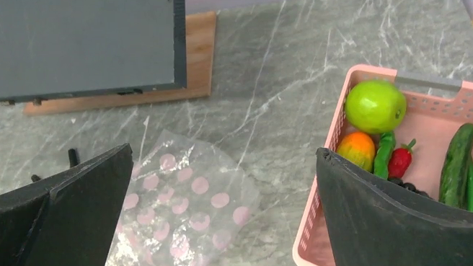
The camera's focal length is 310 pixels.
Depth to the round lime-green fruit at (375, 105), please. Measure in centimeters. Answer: 41.8 cm
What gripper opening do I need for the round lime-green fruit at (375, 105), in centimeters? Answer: 8.0 cm
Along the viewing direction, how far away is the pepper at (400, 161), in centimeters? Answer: 42.7 cm
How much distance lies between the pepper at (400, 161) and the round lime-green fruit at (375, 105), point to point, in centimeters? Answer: 8.6 cm
